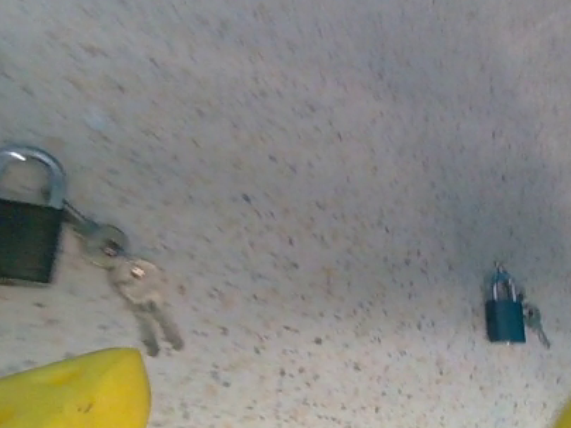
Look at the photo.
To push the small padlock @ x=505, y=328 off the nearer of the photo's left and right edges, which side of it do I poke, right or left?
Left.
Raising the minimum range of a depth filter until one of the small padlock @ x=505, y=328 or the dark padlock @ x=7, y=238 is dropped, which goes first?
The dark padlock.
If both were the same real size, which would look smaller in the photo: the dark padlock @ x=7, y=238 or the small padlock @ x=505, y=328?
The small padlock.
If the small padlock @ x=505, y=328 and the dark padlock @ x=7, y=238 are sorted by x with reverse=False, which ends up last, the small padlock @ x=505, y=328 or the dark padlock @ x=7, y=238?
The small padlock.
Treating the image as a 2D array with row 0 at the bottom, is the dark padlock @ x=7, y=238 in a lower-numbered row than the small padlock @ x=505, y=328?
No.
